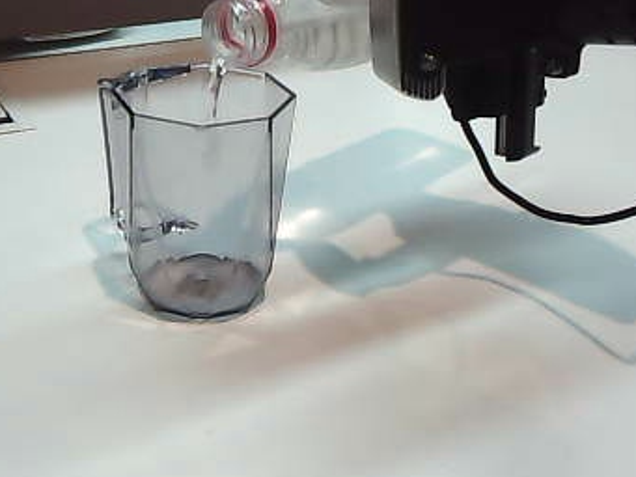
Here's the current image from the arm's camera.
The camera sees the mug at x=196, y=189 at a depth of 36 cm.
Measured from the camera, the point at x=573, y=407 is 37 cm away.
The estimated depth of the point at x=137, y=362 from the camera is 37 cm.
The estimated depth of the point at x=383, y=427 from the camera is 35 cm.
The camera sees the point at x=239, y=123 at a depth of 35 cm.
